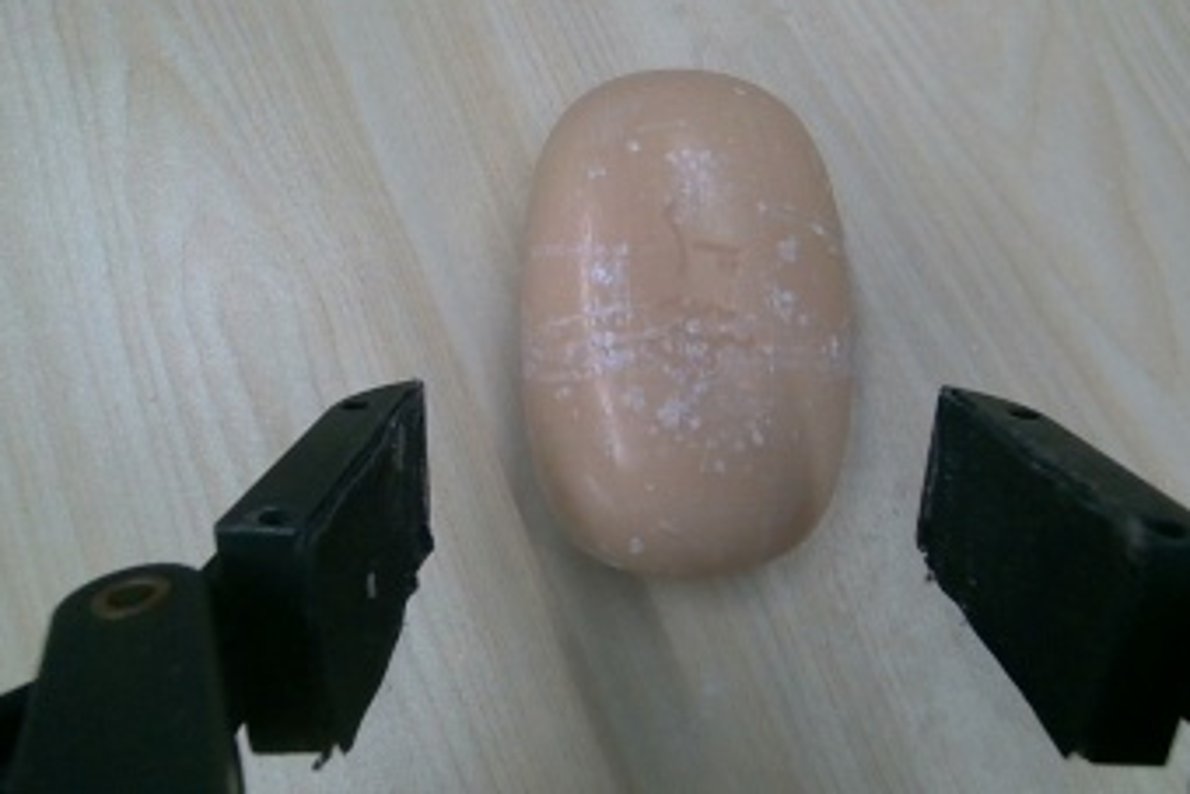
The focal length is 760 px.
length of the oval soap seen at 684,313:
90 mm
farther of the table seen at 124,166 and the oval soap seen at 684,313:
the table
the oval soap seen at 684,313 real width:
56 mm
